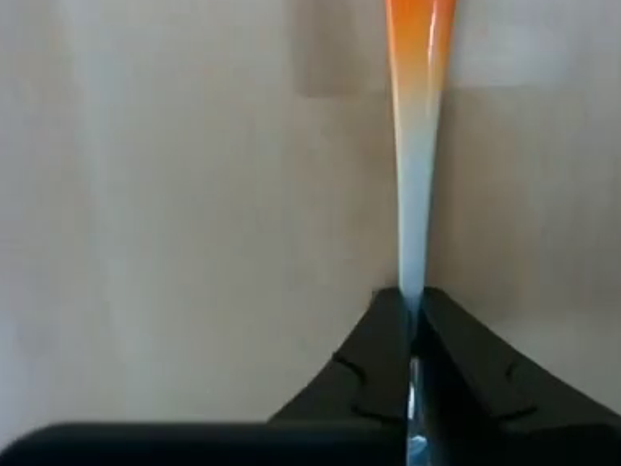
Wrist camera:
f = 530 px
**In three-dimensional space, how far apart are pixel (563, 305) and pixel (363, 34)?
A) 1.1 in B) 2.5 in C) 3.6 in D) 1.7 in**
B

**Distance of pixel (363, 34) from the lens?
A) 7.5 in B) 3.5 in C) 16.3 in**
B

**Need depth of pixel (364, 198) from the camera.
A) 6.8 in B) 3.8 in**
B

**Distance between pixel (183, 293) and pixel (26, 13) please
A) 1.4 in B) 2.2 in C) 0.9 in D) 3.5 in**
B

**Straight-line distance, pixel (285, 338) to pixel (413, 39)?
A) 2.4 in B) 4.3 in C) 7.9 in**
A

